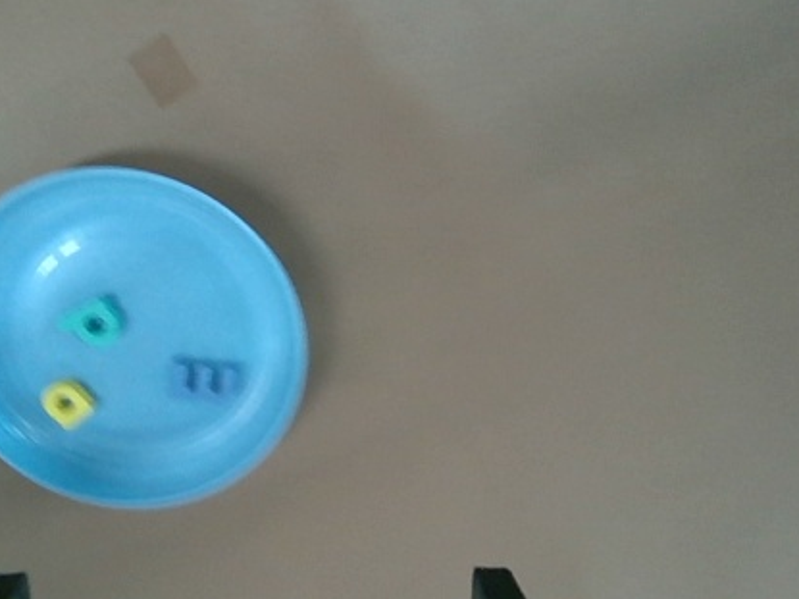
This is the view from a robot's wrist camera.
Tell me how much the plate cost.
I can't tell the plate's price from a photo.
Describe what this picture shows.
A blue plate holding three small letter-shaped pieces, one teal, one yellow and one blue or purple, sits on a plain brownish surface, with two dark tips showing at the bottom edge.
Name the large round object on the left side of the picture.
It is a blue plate.
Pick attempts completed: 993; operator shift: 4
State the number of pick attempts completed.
993 pick attempts
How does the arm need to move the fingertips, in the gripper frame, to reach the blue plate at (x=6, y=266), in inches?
Left 5.9 in / up 2.4 in / forward 9.6 in.
